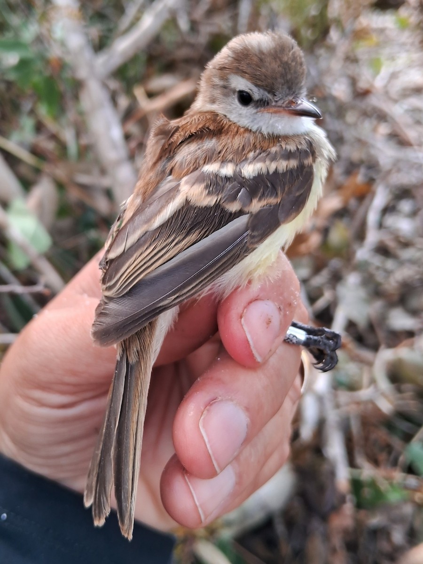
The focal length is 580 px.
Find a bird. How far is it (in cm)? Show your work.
Location: (202, 228)
Edge pixels: (88, 505), (285, 35)
Apparent span = √((285 - 88)² + (505 - 35)²) = 510 px
Actual span ≈ 10.9 cm
Distance = focal length · actual span / apparent span = 580 · 10.9 / 510 = 12.4 cm
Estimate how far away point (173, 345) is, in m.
0.14
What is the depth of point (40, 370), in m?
0.14
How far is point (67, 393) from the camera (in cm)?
15.2
